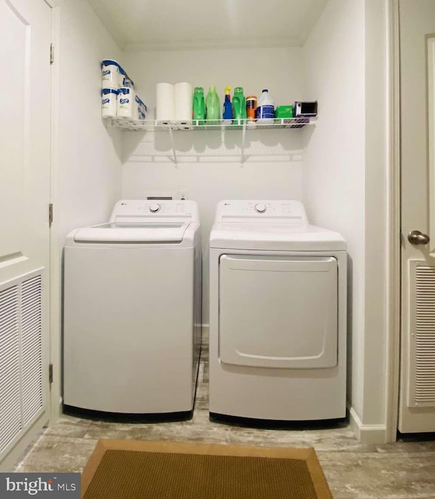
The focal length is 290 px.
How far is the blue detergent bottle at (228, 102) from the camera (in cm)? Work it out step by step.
Opposite edges: (227, 86), (227, 122)
Actual span ≈ 25.6 cm
Span in pixels = 122 - 86 = 36 px
Distance = focal length · actual span / span in pixels = 290 · 25.6 / 36 = 206.2 cm
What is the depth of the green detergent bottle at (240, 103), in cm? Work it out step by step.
Opposite edges: (237, 87), (240, 125)
Actual span ≈ 26.8 cm
Span in pixels = √((240 - 237)² + (125 - 87)²) = 38 px
Distance = focal length · actual span / span in pixels = 290 · 26.8 / 38 = 204.5 cm
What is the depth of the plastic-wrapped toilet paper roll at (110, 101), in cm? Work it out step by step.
Opposite edges: (109, 88), (109, 118)
Actual span ≈ 19.0 cm
Span in pixels = 118 - 88 = 30 px
Distance = focal length · actual span / span in pixels = 290 · 19.0 / 30 = 183.7 cm
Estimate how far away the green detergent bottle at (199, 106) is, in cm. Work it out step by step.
Opposite edges: (199, 87), (199, 125)
Actual span ≈ 26.9 cm
Span in pixels = 125 - 87 = 38 px
Distance = focal length · actual span / span in pixels = 290 · 26.9 / 38 = 205.3 cm
